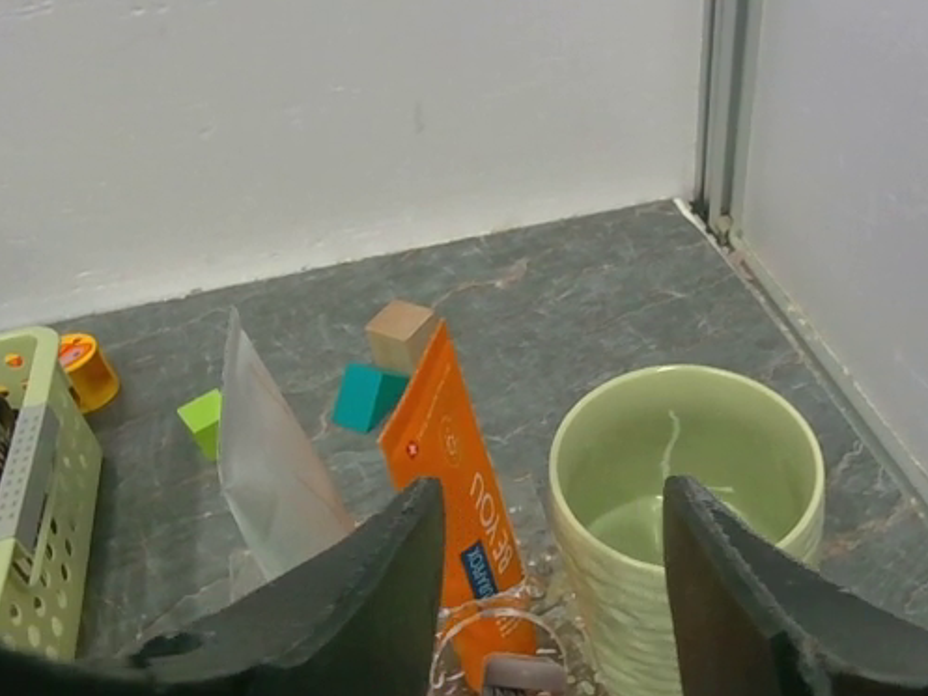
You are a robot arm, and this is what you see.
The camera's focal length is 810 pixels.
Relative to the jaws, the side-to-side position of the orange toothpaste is 33 millimeters left.
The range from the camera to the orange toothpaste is 210 millimeters.
